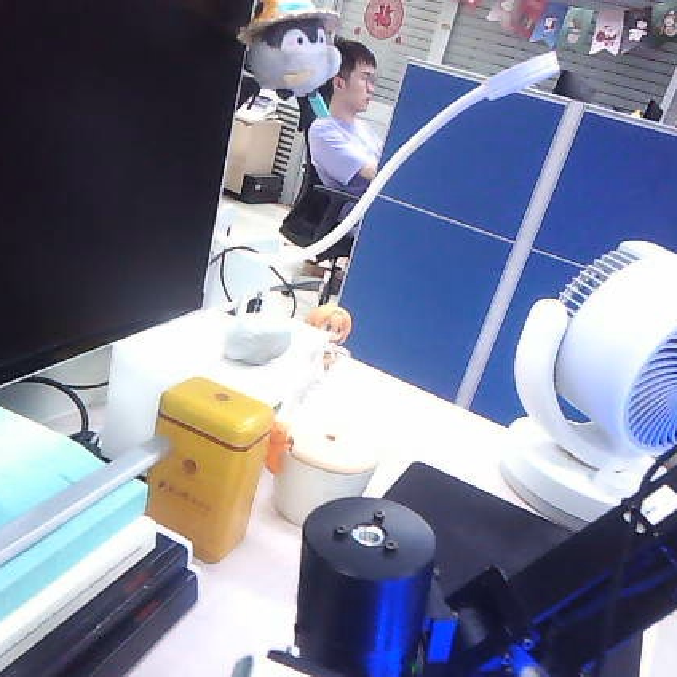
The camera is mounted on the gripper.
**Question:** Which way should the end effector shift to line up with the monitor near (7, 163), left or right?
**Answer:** left

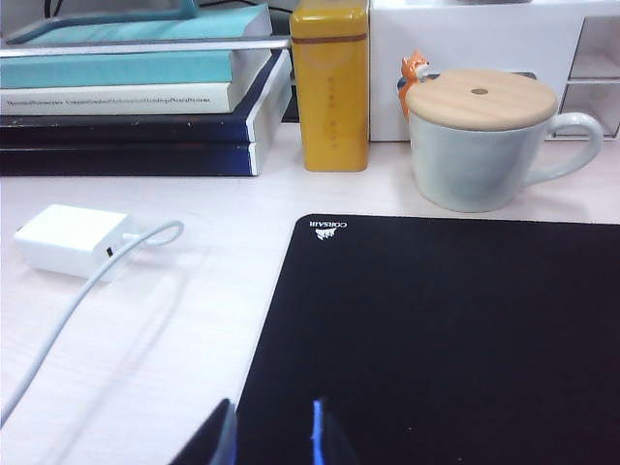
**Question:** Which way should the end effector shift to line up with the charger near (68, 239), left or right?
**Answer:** left

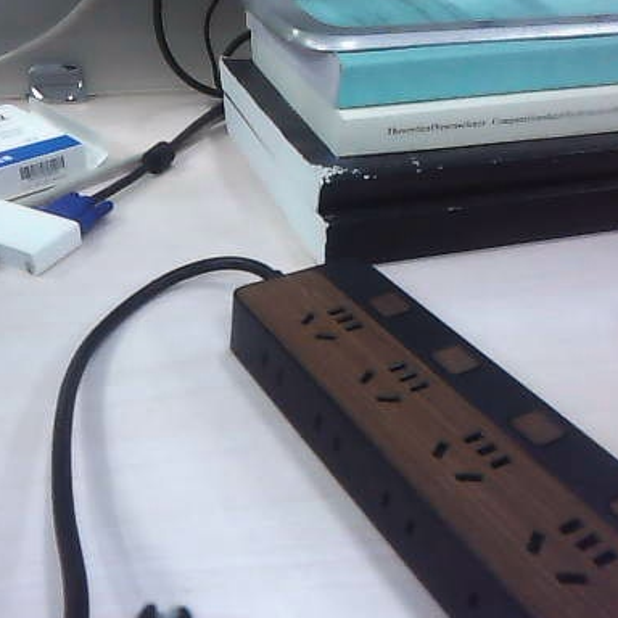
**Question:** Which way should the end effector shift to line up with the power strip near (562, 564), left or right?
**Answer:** right

